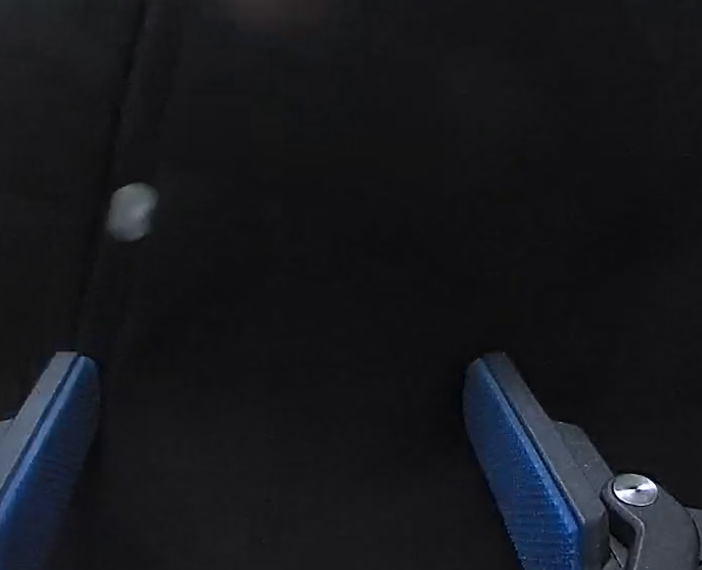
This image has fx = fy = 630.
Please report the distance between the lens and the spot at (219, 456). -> The camera is separated from the spot at (219, 456) by 0.110 m.
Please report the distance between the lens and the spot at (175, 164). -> The camera is separated from the spot at (175, 164) by 0.121 m.
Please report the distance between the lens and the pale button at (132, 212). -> The camera is separated from the pale button at (132, 212) by 0.120 m.
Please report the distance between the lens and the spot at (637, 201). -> The camera is separated from the spot at (637, 201) by 0.115 m.
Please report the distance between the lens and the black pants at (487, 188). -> The camera is separated from the black pants at (487, 188) by 0.116 m.
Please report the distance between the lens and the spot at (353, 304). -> The camera is separated from the spot at (353, 304) by 0.116 m.
